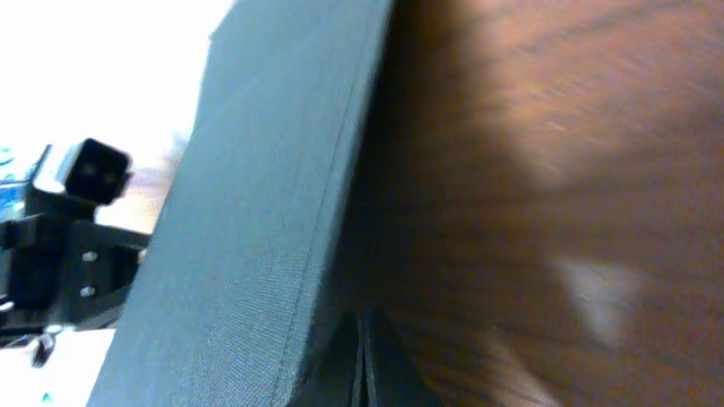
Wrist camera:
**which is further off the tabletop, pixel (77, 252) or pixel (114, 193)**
Pixel (77, 252).

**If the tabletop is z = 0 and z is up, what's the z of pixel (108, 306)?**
~2.6 inches.

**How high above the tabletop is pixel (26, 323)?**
~4.0 inches.

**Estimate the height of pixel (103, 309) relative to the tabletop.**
~2.7 inches.

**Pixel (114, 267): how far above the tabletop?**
~2.4 inches.

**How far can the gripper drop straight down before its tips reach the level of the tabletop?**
~1.1 inches.

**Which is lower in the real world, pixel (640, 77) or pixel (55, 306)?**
Pixel (640, 77).

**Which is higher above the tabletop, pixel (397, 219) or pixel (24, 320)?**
Pixel (24, 320).

